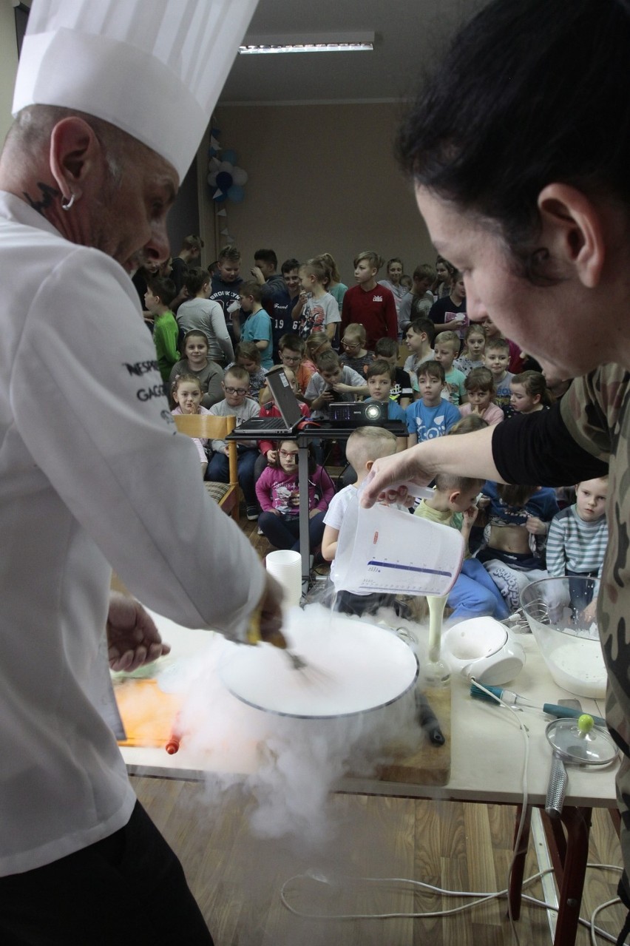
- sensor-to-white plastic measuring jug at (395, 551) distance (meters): 1.39
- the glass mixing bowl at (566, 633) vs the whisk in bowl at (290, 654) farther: glass mixing bowl
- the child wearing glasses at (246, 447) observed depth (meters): 4.24
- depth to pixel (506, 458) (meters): 1.28
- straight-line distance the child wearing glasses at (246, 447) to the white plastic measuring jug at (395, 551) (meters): 2.90
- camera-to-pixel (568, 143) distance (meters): 0.76
